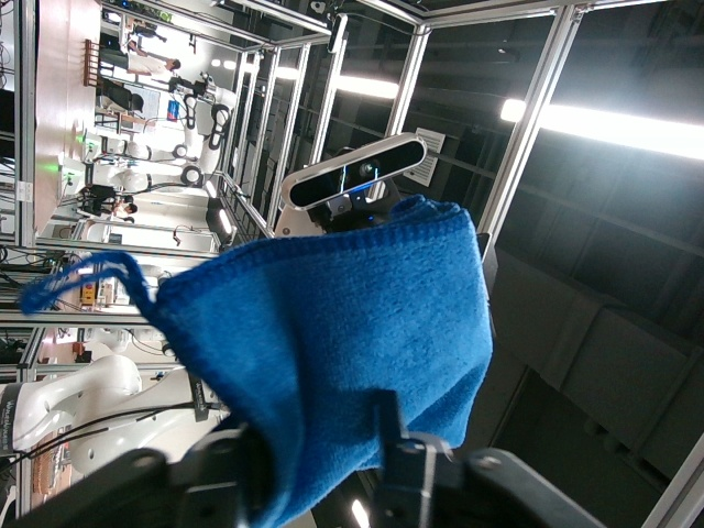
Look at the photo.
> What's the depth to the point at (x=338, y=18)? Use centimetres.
about 126.4 centimetres
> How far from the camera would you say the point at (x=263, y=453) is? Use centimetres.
about 11.8 centimetres
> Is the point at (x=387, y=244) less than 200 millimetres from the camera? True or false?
true
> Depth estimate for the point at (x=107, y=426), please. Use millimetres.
about 721 millimetres
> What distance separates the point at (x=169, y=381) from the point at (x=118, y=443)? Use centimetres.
about 12.8 centimetres
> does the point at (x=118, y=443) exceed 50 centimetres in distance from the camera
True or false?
true
